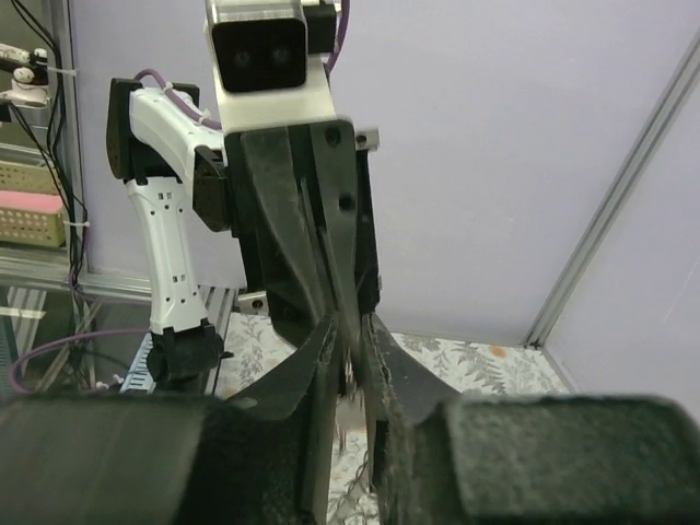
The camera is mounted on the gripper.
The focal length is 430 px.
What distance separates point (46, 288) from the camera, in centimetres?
~78.6 centimetres.
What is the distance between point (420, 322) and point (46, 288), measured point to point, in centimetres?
~76.3 centimetres.
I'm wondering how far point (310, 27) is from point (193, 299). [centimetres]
~42.9 centimetres.
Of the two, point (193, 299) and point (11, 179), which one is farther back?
Point (11, 179).
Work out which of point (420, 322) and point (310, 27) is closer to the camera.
Point (310, 27).
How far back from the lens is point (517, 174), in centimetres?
~83.3 centimetres.
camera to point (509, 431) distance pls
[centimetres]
~3.3 centimetres.
